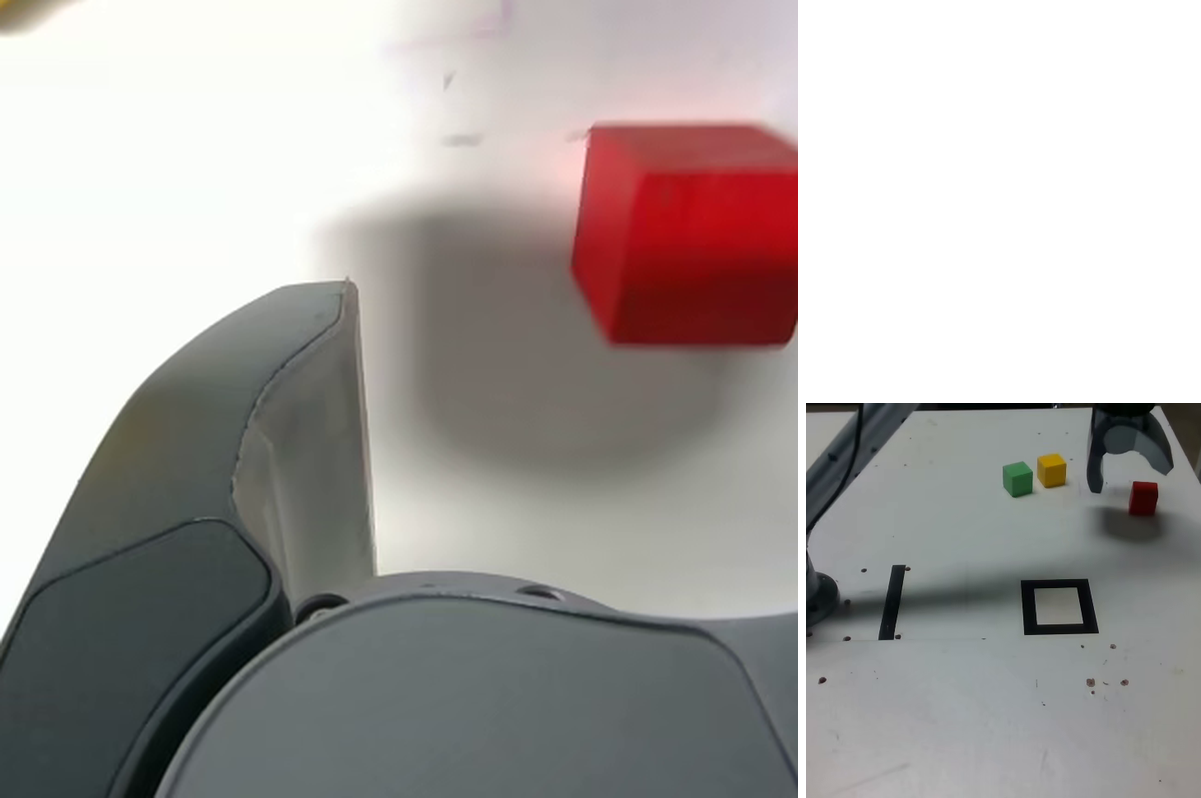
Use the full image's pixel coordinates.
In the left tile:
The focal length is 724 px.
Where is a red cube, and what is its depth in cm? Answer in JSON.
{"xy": [700, 231], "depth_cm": 14.5}
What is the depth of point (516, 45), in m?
0.17
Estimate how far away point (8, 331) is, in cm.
21.3
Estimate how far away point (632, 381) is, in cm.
21.0
